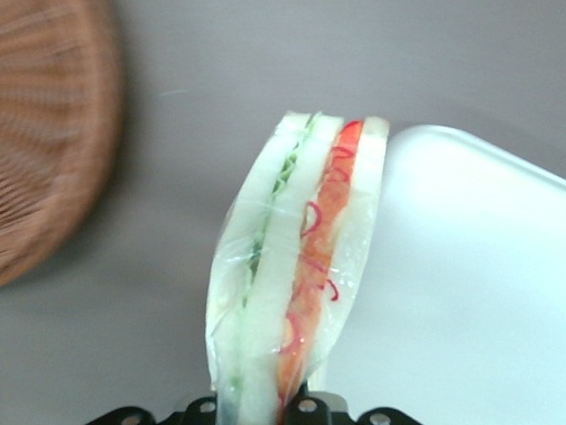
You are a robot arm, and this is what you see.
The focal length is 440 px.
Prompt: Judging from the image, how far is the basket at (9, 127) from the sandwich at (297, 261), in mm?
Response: Straight line: 270 mm.

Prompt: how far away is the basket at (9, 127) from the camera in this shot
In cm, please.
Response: Depth: 31.3 cm.

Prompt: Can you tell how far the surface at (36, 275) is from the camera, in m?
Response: 0.346 m from the camera.

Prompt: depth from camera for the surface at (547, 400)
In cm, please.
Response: The surface at (547, 400) sits about 32.4 cm away.

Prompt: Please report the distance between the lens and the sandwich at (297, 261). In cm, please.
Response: Somewhere near 14.1 cm.

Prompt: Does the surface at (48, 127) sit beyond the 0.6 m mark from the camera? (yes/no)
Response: No.

